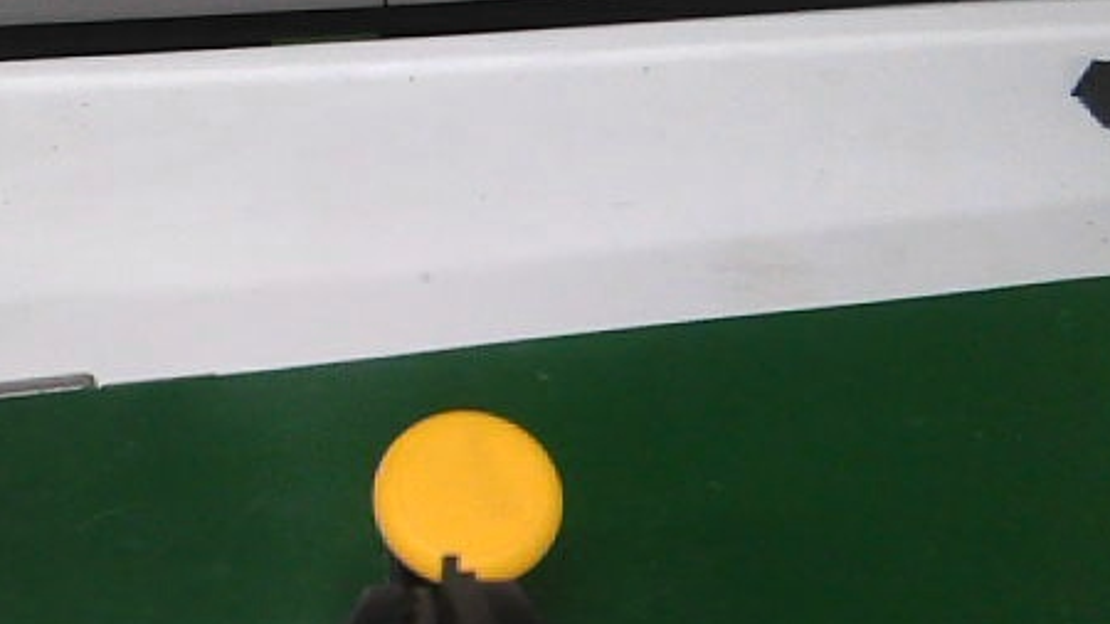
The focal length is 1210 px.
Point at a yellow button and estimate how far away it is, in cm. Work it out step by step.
Location: (464, 484)
Edge pixels: (373, 498), (560, 492)
Apparent size = sqrt((560 - 373)^2 + (498 - 492)^2) = 187 px
Physical size ≈ 3.8 cm
Depth = focal length * physical size / apparent size = 1210 * 3.8 / 187 = 24.6 cm
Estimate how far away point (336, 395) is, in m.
0.335
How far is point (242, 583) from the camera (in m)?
0.308
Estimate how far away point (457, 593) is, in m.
0.118
